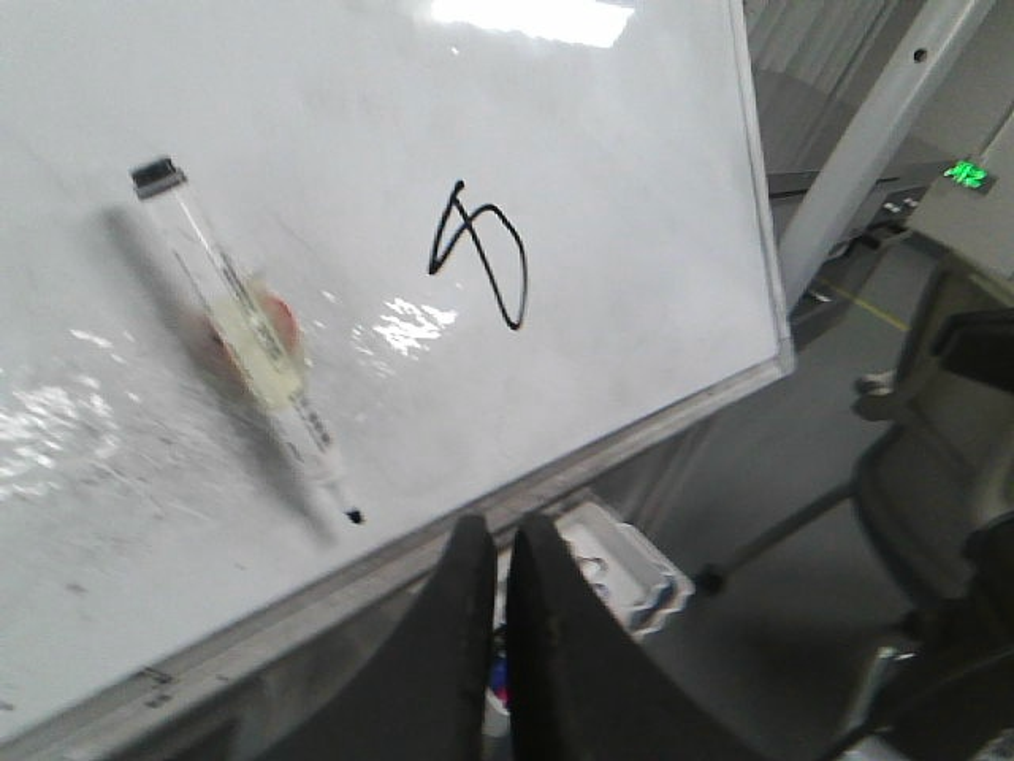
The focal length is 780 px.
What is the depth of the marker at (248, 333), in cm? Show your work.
True size ≈ 14.0 cm
Edge pixels: (150, 164), (357, 522)
Apparent size = sqrt((357 - 150)^2 + (522 - 164)^2) = 414 px
Distance from the camera = focal length * true size / apparent size = 780 * 14.0 / 414 = 26.4 cm
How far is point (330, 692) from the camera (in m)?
0.45
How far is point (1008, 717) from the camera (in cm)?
41.6
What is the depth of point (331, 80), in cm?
31.4
